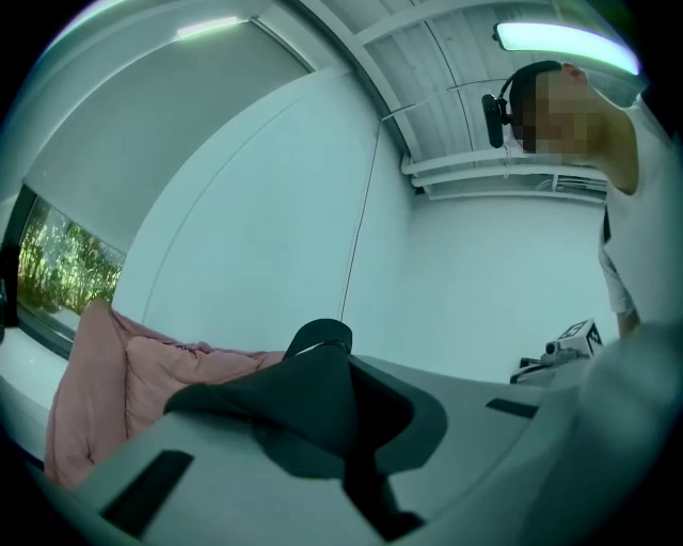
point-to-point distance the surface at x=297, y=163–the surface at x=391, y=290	105.1 centimetres
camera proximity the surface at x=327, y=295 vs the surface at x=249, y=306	the surface at x=249, y=306
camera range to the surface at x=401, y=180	136.3 centimetres
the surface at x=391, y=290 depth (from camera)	122.9 centimetres
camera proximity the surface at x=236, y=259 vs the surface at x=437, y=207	the surface at x=236, y=259
